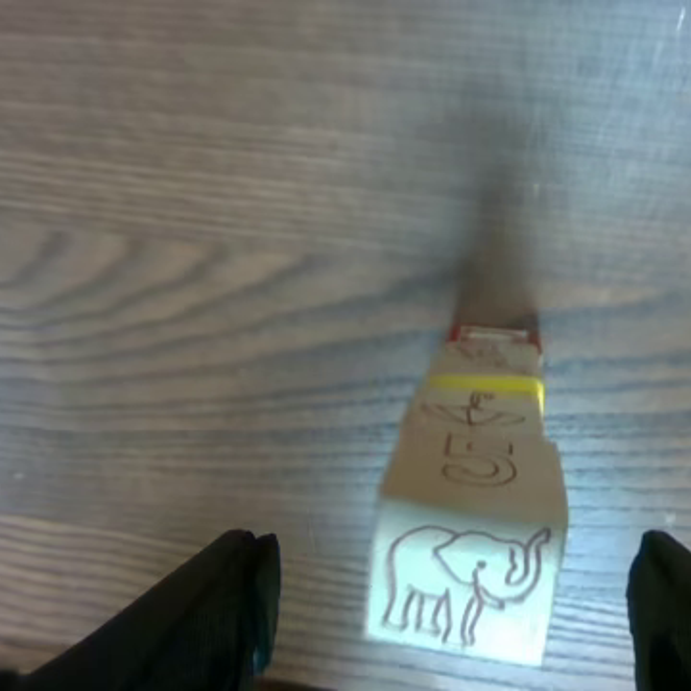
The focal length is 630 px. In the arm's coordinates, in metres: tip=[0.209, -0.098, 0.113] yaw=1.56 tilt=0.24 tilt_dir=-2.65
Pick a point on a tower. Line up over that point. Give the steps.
Tower: at (469, 557)
Going straight down, the gripper lands at: (432, 540)
Offset right in the picture ≈ 0.006 m
Offset up in the picture ≈ -0.003 m
Picture right, in the arm's axes = (cos(yaw), sin(yaw)) = (cos(1.56), sin(1.56)) = (0.011, 1.000)
Picture up, in the arm's axes = (-sin(yaw), cos(yaw)) = (-1.000, 0.011)
Move = offset right * picture right + offset up * picture up = 0.006 * (0.011, 1.000) + (-0.003) * (-1.000, 0.011) = (0.003, 0.006) m
Target = tip + move = (0.209, -0.098) + (0.003, 0.006) = (0.212, -0.092) m
Length of the move = sqrt(0.003^2 + 0.006^2) = 0.007 m
Already lined up (within 0.02 m)? 0.007 < 0.02, so yes
